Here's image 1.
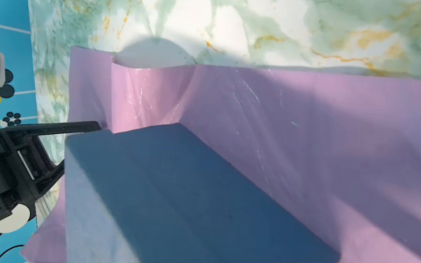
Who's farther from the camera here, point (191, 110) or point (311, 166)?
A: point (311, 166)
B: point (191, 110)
B
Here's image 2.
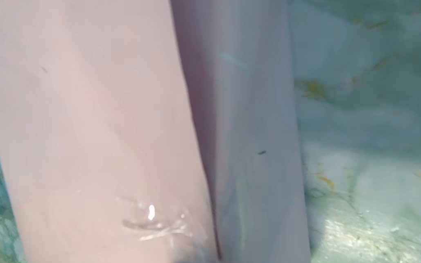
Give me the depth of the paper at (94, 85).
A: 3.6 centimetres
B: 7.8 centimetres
B
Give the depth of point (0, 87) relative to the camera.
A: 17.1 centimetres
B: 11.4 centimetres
B
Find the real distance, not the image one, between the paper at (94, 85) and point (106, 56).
1.1 centimetres
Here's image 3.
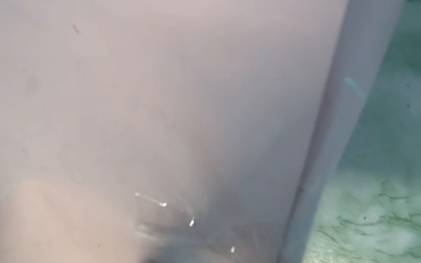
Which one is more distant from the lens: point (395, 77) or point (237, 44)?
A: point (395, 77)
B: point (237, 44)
A
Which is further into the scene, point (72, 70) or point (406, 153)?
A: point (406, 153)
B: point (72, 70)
A
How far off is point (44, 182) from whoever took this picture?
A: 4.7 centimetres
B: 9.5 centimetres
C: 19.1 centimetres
B
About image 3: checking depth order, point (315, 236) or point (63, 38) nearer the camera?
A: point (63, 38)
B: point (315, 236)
A
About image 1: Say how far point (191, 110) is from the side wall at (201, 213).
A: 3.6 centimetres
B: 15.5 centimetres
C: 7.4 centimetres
C
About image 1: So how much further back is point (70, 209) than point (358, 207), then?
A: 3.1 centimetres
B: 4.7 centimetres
B
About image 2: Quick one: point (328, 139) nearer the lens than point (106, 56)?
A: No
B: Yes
A
